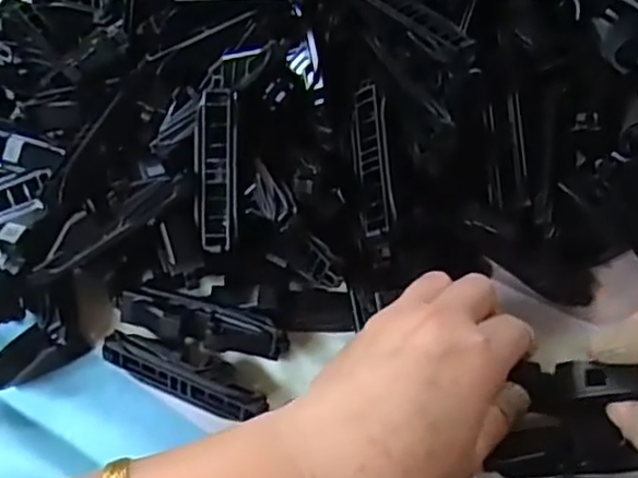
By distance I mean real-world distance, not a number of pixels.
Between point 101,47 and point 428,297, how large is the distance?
7.78 inches

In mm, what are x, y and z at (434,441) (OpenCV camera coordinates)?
(39, 69, 232)

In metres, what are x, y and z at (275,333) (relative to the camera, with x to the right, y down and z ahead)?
(-0.019, 0.042, 0.306)

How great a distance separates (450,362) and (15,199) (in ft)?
0.738

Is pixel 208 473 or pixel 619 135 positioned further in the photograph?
pixel 619 135

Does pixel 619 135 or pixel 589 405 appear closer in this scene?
pixel 589 405

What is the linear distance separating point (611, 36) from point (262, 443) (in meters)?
0.265

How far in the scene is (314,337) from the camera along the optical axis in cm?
32.4

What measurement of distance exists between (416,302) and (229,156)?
11.0 centimetres

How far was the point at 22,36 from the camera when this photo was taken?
0.368 metres

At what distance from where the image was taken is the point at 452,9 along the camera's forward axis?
1.118ft

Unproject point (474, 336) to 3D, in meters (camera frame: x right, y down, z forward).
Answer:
(0.056, 0.035, 0.247)

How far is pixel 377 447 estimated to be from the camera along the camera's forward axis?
227 millimetres

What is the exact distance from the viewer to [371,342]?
256 mm

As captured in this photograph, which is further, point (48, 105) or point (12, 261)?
point (48, 105)

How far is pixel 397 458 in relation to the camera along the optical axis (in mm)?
227

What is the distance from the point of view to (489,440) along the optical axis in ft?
0.882

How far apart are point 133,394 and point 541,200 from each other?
0.213m

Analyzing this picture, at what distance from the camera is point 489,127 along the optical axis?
33.3 cm

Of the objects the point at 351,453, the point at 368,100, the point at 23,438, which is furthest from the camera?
the point at 368,100

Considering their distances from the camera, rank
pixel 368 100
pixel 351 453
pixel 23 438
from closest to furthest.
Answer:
1. pixel 351 453
2. pixel 23 438
3. pixel 368 100

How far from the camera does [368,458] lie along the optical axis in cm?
22.6

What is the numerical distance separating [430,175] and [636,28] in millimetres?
135
